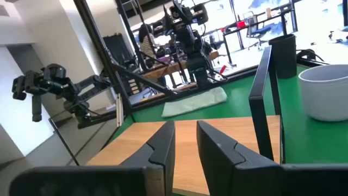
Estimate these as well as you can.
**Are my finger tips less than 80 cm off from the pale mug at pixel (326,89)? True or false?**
True.

